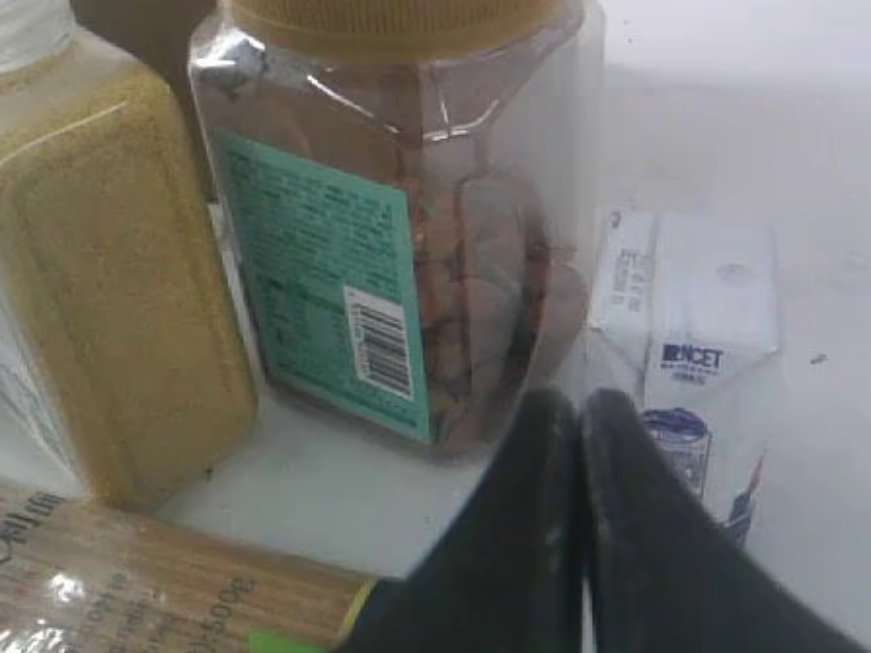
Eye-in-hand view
Do we move right or left to line up with the packet at <698, 349>?
right
Do we move right or left to line up with the jar at <396, 156>?
left
Do we move right or left to line up with the spaghetti pack at <115, 605>?
left
Do we move right or left to line up with the bottle at <75, 254>?
left
How far ahead of your fingertips is the bottle at <75, 254>, counting only the way the gripper faces?
0.118 m
End effector frame, image vertical: up or down toward the spaghetti pack at <115, 605>?
down
